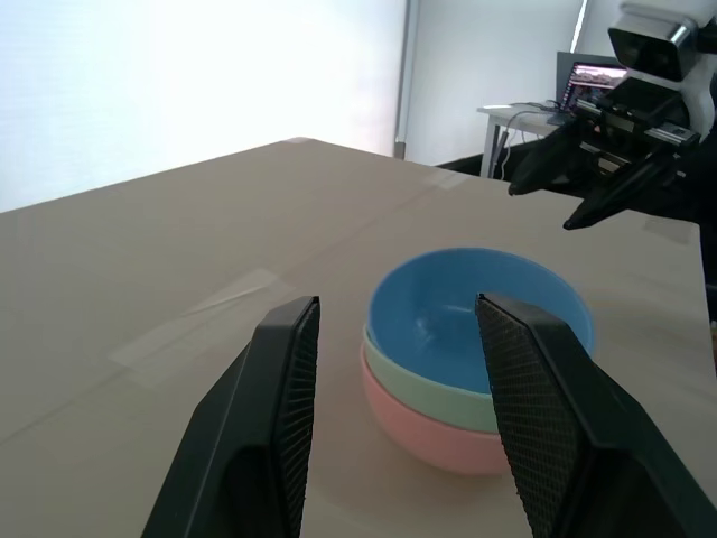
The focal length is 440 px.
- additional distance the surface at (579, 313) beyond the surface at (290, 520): 182 millimetres.
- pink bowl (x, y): (433, 433)
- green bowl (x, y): (449, 388)
